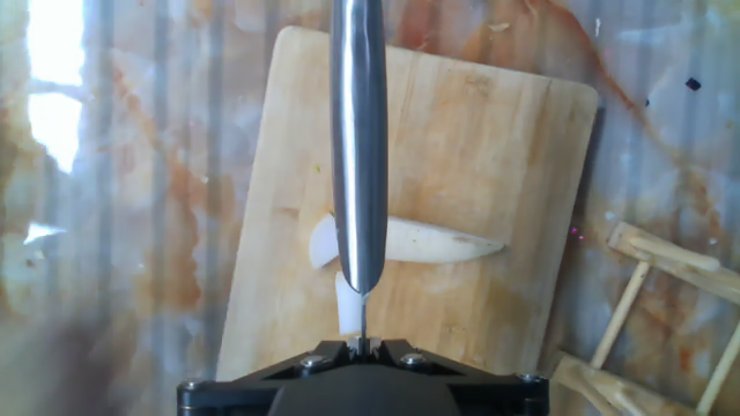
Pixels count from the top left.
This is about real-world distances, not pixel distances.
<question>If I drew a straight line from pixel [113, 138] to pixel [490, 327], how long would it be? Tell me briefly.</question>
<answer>distance from pixel [113, 138] to pixel [490, 327] is roughly 31.1 centimeters</answer>
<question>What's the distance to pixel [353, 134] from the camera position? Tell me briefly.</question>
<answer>The camera sees pixel [353, 134] at a depth of 14.9 centimeters.</answer>
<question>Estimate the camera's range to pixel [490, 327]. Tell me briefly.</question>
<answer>Along the camera's viewing axis, pixel [490, 327] is 38.8 centimeters out.</answer>
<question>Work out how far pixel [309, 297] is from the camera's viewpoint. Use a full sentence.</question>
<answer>From where the picture was taken, pixel [309, 297] is about 38.2 centimeters away.</answer>
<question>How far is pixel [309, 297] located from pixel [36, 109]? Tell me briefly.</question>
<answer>The estimated distance from pixel [36, 109] to pixel [309, 297] is 24.1 centimeters.</answer>
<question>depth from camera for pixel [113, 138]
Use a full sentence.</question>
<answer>The estimated depth of pixel [113, 138] from the camera is 38.5 centimeters.</answer>
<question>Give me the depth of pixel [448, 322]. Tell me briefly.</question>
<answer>In camera coordinates, pixel [448, 322] has a depth of 38.5 centimeters.</answer>
